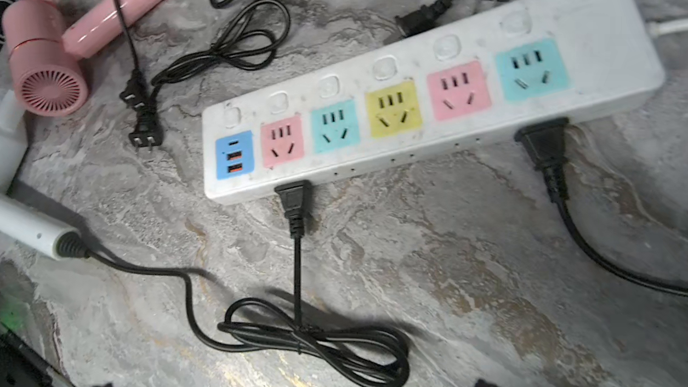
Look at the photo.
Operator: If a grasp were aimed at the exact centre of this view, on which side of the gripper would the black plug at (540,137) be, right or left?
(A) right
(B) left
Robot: A
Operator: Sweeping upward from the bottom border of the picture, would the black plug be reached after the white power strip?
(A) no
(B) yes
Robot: A
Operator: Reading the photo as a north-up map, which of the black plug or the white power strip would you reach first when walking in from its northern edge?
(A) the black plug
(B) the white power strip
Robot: B
